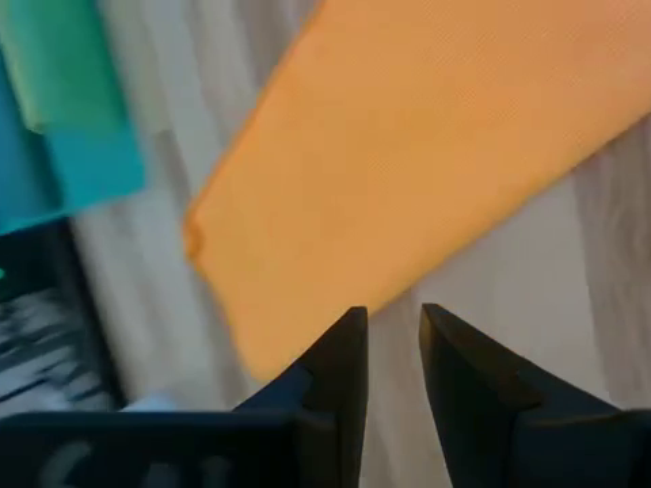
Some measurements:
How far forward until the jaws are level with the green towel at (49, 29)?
24.8 cm ahead.

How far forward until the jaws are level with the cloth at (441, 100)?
11.6 cm ahead.

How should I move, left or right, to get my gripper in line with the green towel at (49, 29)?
Left, judging by the image.

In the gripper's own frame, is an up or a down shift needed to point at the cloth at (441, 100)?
You'd move up.

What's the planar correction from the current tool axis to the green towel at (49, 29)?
It's 22.5 cm left and 9.7 cm up.

